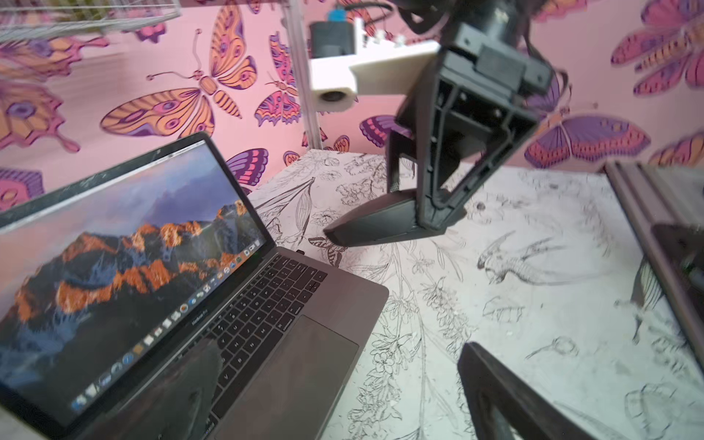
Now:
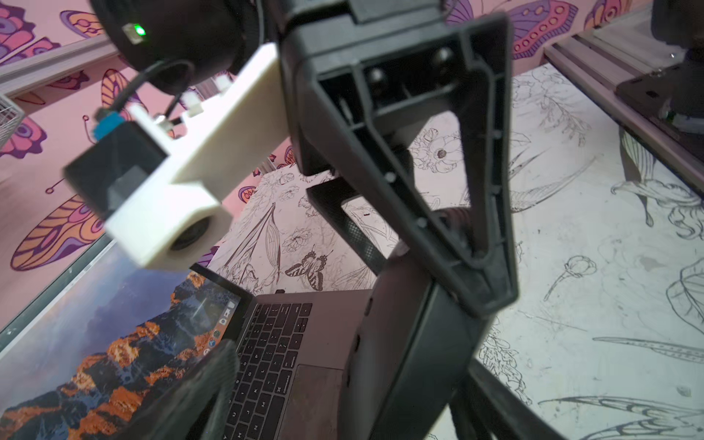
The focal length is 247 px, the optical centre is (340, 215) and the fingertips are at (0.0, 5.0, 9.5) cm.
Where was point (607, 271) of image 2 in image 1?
[585, 360]
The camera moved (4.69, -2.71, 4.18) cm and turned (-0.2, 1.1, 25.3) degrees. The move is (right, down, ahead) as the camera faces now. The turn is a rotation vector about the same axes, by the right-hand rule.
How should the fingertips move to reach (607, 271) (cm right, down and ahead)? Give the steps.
Match in image 1: (585, 360)
Lens distortion: small, but non-square pixels can throw off triangulation
Depth ≈ 21.1 cm
Right of the camera ≈ 22.8 cm
Down from the camera ≈ 4.5 cm
From the fingertips = (right, down, depth) - fingertips = (22.8, 4.5, 21.1) - (0.0, 5.0, 9.5) = (22.8, -0.5, 11.6) cm
Is that point where the fingertips would close? no
